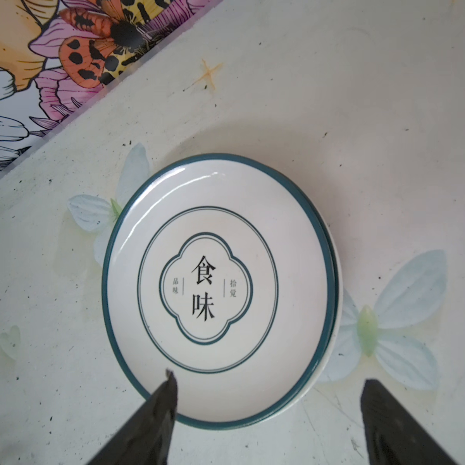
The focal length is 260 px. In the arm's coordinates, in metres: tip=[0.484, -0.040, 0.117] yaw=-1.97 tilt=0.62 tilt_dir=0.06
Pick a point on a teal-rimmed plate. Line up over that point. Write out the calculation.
Teal-rimmed plate: at (218, 290)
Where the gripper would land: (303, 339)
Offset right in the picture: about -0.064 m
Offset up in the picture: about 0.028 m
Picture right, in the arm's axes = (cos(yaw), sin(yaw)) = (cos(-1.97), sin(-1.97)) = (-0.389, -0.921)
Picture up, in the arm's axes = (-sin(yaw), cos(yaw)) = (0.921, -0.389)
Move = offset right * picture right + offset up * picture up = -0.064 * (-0.389, -0.921) + 0.028 * (0.921, -0.389) = (0.051, 0.048) m
Goal = tip + move = (0.484, -0.040) + (0.051, 0.048) = (0.535, 0.008) m
Distance to move = sqrt(0.051^2 + 0.048^2) = 0.070 m
Lined up to begin with (within 0.02 m)? 0.070 >= 0.02, so no
